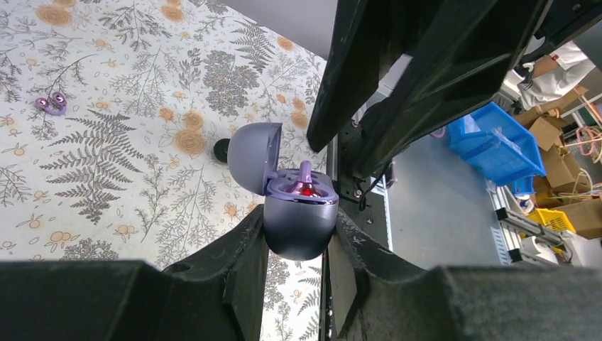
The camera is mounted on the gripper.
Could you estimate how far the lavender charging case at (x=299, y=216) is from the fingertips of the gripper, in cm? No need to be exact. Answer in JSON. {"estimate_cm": 5}
